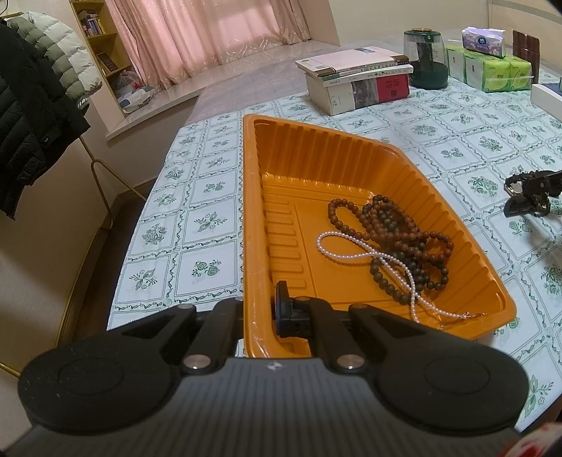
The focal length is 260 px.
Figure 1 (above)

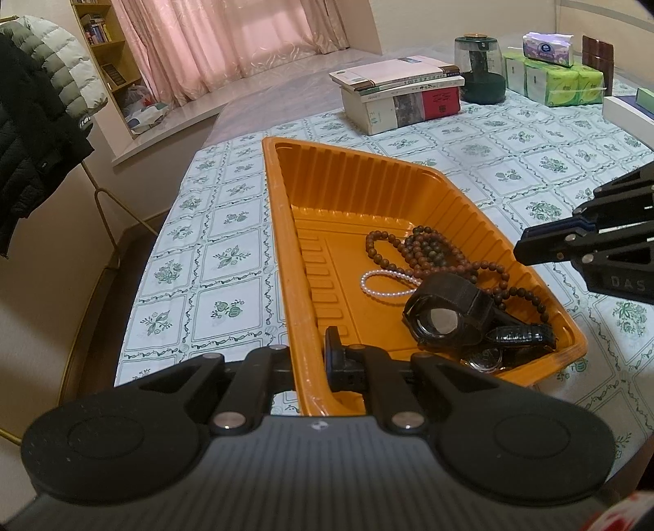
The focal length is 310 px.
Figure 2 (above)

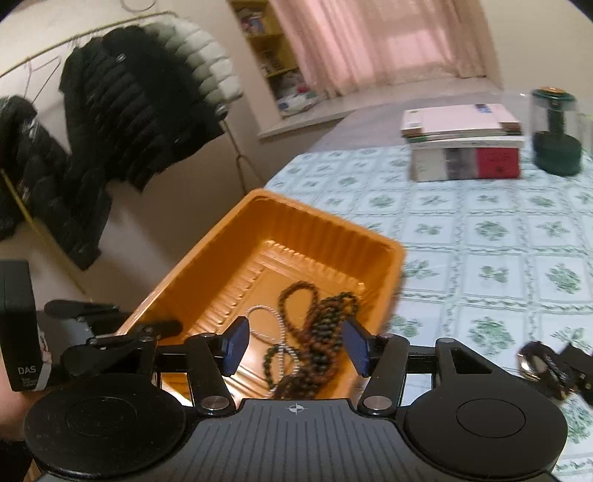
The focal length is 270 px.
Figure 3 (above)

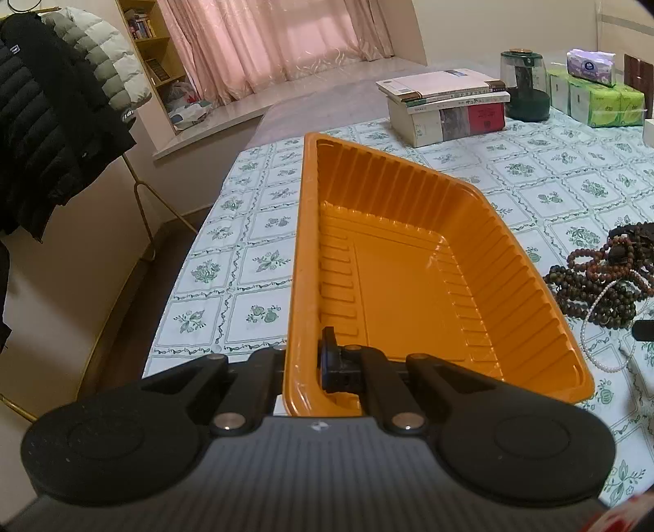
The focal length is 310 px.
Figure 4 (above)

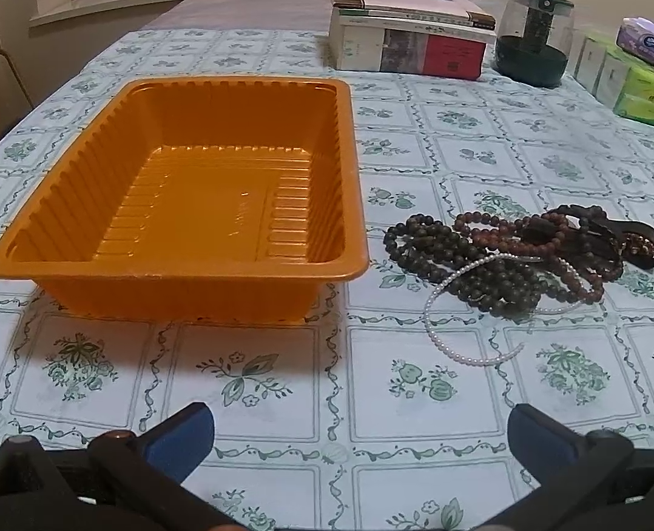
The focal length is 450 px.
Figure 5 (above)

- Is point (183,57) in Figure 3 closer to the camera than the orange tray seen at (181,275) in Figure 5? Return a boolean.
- false
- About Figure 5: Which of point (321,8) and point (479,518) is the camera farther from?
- point (321,8)
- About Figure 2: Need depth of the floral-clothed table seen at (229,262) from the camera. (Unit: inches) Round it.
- 14 inches
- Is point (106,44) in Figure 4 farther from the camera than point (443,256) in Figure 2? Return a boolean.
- true
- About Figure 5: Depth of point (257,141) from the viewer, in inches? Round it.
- 16 inches
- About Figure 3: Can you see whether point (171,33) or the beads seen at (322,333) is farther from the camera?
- point (171,33)
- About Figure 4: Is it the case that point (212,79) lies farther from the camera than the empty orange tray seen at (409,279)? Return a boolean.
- true
